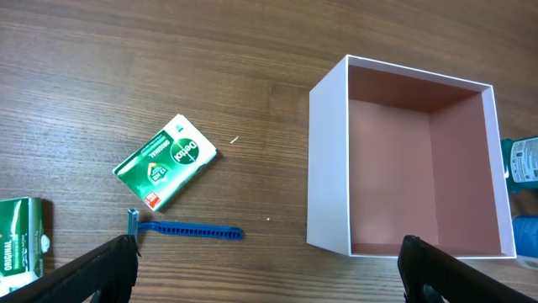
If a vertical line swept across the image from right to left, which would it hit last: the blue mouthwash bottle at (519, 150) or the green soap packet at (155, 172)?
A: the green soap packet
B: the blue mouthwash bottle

A

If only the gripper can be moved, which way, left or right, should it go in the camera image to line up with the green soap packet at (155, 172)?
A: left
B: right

A

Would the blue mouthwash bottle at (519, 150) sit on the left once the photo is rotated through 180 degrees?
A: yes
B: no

A

